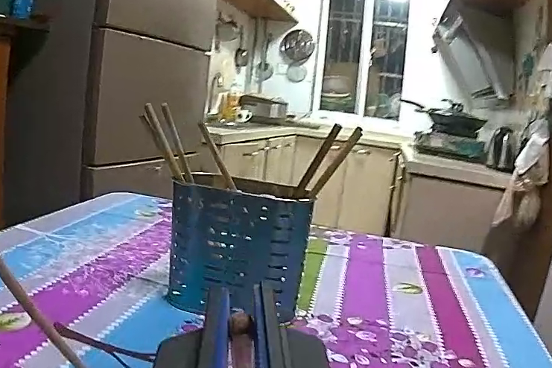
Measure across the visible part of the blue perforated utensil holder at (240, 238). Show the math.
True size ≈ 14.0 cm
Opposite edges: (171, 240), (305, 255)
Size in the image = sqrt((305 - 171)^2 + (255 - 240)^2) = 135 px
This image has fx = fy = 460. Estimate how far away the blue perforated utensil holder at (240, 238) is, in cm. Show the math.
Distance from the camera = focal length * true size / size in the image = 460 * 14.0 / 135 = 47.7 cm
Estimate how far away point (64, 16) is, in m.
1.08
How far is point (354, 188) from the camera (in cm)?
324.3
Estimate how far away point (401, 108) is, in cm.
358.8
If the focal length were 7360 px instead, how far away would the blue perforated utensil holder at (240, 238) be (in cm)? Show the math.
Distance from the camera = focal length * true size / size in the image = 7360 * 14.0 / 135 = 763.3 cm
